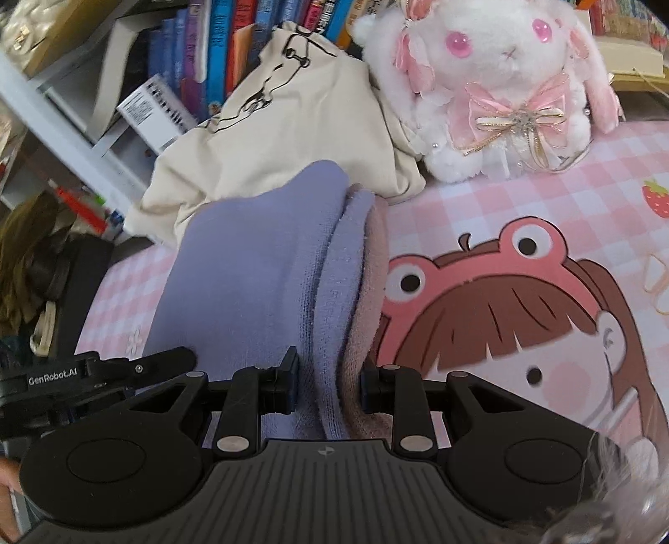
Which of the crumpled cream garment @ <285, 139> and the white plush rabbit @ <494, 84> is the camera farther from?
the crumpled cream garment
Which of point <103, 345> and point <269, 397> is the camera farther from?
point <103, 345>
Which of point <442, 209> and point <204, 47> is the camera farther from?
point <204, 47>
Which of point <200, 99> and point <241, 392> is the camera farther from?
point <200, 99>
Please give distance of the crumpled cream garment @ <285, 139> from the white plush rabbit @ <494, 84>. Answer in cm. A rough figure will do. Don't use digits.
eighteen centimetres
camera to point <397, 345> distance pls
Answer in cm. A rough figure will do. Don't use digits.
eighteen centimetres
